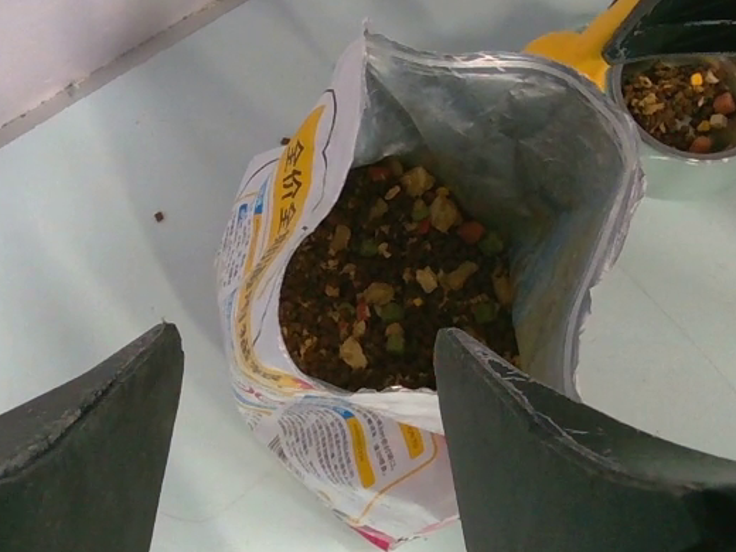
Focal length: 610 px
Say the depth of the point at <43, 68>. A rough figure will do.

roughly 54 centimeters

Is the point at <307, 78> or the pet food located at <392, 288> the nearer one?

the pet food located at <392, 288>

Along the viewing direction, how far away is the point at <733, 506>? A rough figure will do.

roughly 5 centimeters

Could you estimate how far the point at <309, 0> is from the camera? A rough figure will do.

roughly 61 centimeters

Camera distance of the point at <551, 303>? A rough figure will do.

roughly 29 centimeters

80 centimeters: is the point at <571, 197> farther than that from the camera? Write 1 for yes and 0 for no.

0

